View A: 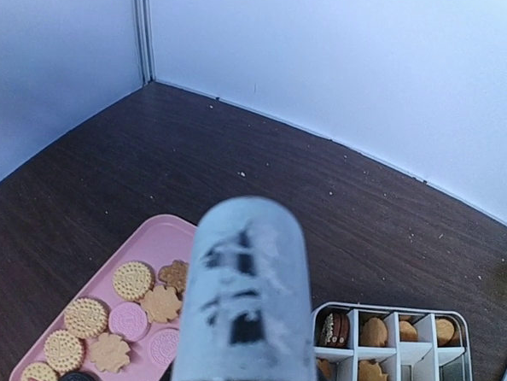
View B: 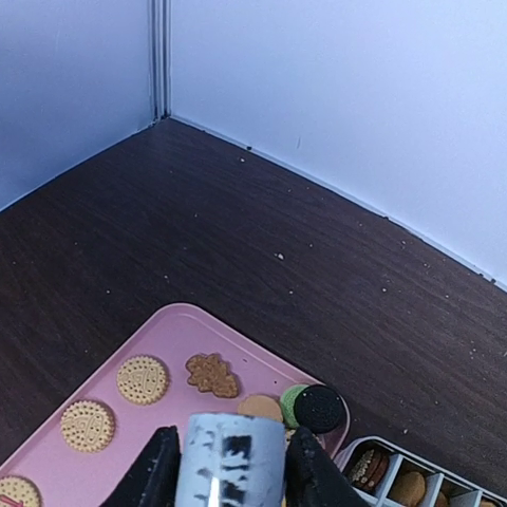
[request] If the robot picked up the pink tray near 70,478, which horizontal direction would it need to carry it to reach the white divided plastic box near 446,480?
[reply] right
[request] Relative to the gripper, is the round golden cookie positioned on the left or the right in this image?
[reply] left
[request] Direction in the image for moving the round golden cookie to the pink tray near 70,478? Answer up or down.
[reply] down
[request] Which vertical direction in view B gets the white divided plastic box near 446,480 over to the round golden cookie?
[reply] up
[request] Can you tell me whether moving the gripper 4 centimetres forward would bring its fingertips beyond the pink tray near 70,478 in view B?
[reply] nope
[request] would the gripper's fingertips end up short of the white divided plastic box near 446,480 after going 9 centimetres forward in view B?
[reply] nope
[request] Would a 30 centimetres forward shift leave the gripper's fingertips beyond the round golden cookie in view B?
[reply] yep
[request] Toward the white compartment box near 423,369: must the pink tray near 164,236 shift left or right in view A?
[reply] right
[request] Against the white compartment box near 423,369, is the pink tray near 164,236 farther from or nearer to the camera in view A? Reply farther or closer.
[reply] farther
